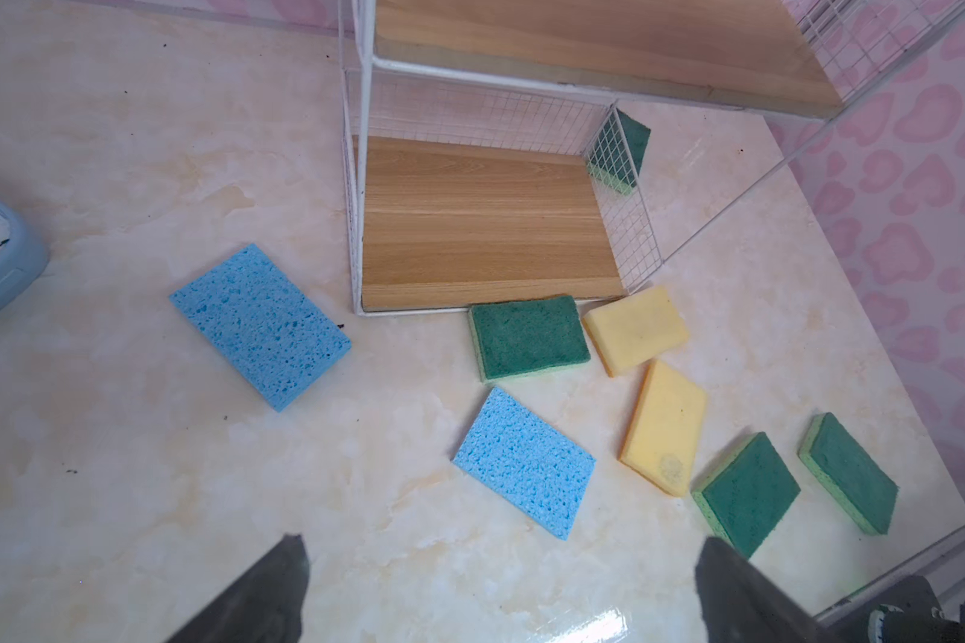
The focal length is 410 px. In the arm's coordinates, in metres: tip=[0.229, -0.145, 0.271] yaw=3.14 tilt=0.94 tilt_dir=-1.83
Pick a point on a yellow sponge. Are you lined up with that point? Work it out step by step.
Yellow sponge: pixel (660, 445)
Where the gripper would land if it went straight down: (392, 536)
Gap right in the picture ≈ 0.251 m
Gap up in the picture ≈ 0.073 m
Picture right, in the arm's axes = (cos(yaw), sin(yaw)) = (cos(3.14), sin(3.14)) = (-1.000, 0.002)
Picture up, in the arm's axes = (-sin(yaw), cos(yaw)) = (-0.002, -1.000)
Move = gap right × picture right + gap up × picture up = 0.251 × (-1.000, 0.002) + 0.073 × (-0.002, -1.000) = (-0.251, -0.072) m
Target = tip + move = (0.229, -0.145) + (-0.251, -0.072) = (-0.022, -0.217) m
Length of the move = √((-0.251)² + (-0.072)²) = 0.261 m
Lined up (within 0.02 m)? 0.261 ≥ 0.02, so no
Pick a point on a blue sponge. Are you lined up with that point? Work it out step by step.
Blue sponge: pixel (246, 307)
Where the gripper would land if it went straight down: (392, 536)
Gap right in the picture ≈ -0.135 m
Gap up in the picture ≈ 0.160 m
Picture right, in the arm's axes = (cos(yaw), sin(yaw)) = (cos(3.14), sin(3.14)) = (-1.000, 0.002)
Picture up, in the arm's axes = (-sin(yaw), cos(yaw)) = (-0.002, -1.000)
Move = gap right × picture right + gap up × picture up = -0.135 × (-1.000, 0.002) + 0.160 × (-0.002, -1.000) = (0.135, -0.160) m
Target = tip + move = (0.229, -0.145) + (0.135, -0.160) = (0.364, -0.305) m
Length of the move = √(0.135² + (-0.160)²) = 0.209 m
Lined up (within 0.02 m)? 0.209 ≥ 0.02, so no
